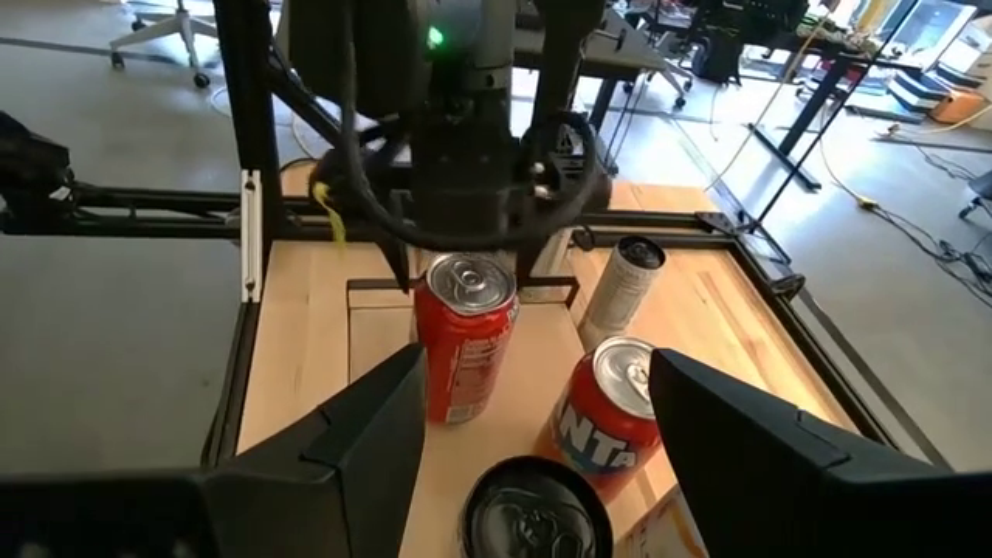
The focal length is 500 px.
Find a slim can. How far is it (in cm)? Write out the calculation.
Pixel: (636, 262)
Edges: (597, 284), (639, 305)
Apparent size = sqrt((639 - 597)^2 + (305 - 284)^2) = 47 px
True size ≈ 5.2 cm
Distance from the camera = focal length * true size / apparent size = 500 * 5.2 / 47 = 55.3 cm
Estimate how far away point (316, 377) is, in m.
0.533
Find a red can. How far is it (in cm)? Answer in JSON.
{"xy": [467, 351], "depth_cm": 29.9}
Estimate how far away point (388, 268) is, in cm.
66.7
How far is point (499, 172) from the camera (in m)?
0.257
